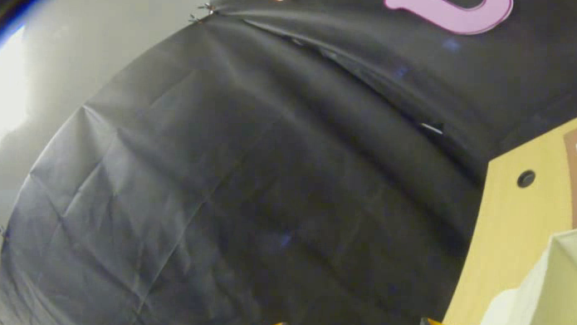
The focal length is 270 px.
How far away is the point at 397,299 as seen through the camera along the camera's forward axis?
1.994 feet

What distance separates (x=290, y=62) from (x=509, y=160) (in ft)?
2.69

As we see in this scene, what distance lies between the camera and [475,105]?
2.372 feet

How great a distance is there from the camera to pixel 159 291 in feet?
1.95

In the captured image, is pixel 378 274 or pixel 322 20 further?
pixel 322 20

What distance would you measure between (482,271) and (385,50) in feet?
2.67

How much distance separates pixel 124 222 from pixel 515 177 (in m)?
1.09

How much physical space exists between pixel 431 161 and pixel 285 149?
0.46 metres

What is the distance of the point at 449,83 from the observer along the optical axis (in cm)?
74.2

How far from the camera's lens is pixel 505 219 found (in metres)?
0.48

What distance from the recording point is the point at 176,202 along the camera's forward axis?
710 mm

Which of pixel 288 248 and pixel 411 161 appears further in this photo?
pixel 411 161

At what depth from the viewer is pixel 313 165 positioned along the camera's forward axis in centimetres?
78.4

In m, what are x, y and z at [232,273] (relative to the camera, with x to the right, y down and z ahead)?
(-0.156, 0.307, 0.630)

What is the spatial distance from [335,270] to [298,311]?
159 mm

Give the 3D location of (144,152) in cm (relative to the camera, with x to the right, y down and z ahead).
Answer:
(-45.6, -6.1, 77.5)

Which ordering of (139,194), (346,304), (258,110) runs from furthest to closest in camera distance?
1. (258,110)
2. (139,194)
3. (346,304)

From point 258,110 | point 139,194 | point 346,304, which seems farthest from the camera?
point 258,110

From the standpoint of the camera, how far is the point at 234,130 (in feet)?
2.69

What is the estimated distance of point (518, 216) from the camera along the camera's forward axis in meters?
0.44

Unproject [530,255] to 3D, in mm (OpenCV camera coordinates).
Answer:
(452, 179, 333)

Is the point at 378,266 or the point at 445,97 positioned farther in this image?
the point at 445,97

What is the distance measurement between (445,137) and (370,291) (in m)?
0.64
